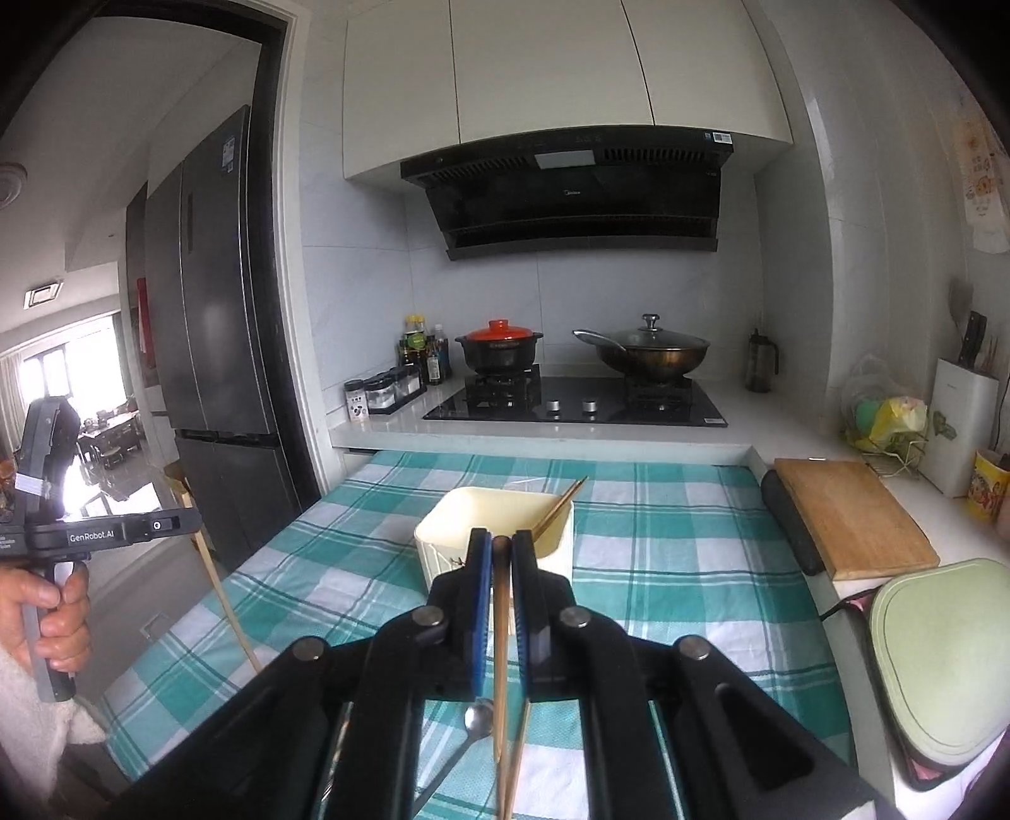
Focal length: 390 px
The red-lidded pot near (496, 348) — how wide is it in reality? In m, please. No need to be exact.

0.21 metres

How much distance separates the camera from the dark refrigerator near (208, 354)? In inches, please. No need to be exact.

39 inches

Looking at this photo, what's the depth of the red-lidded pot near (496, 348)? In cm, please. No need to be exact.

103 centimetres

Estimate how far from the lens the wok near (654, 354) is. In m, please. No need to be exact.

0.86 metres

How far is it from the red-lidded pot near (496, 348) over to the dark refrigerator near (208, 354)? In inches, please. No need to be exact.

37 inches

